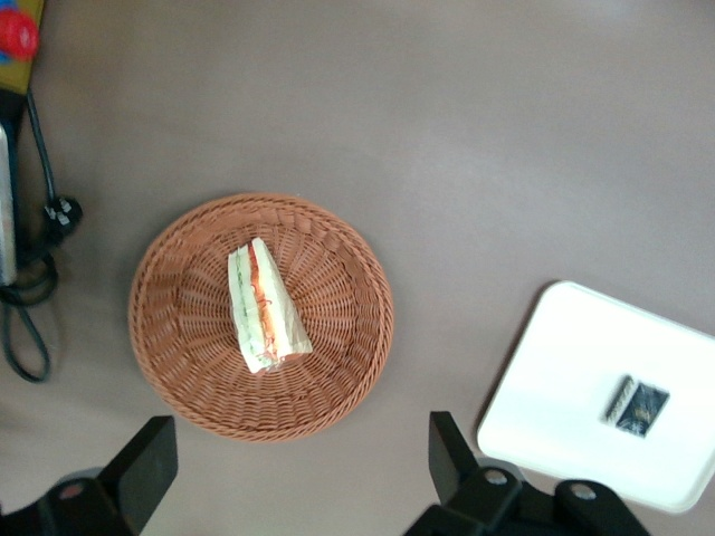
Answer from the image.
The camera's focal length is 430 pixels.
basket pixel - (180, 324)
